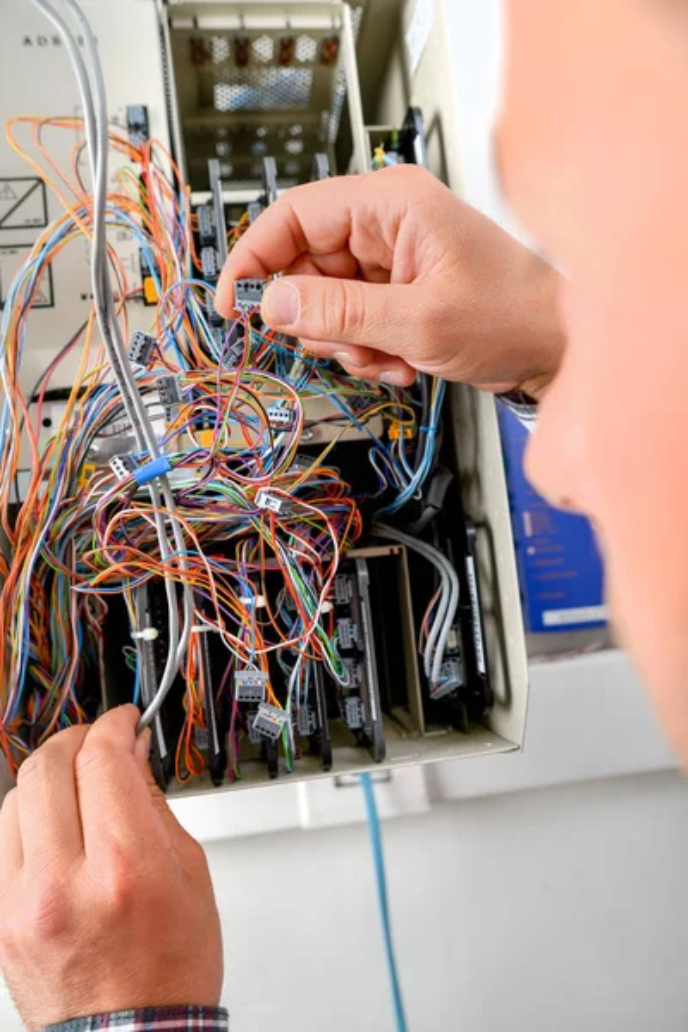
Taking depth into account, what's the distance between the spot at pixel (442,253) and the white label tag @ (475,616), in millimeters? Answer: 188 mm.
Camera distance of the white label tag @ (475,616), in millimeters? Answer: 461 mm.
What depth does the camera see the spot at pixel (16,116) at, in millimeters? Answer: 494 mm.
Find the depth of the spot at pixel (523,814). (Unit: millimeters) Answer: 549 mm.
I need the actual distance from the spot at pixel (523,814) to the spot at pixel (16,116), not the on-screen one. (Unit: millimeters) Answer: 524 mm.
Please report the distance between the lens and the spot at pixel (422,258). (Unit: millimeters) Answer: 413 mm.
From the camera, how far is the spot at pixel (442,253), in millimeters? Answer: 403 mm.
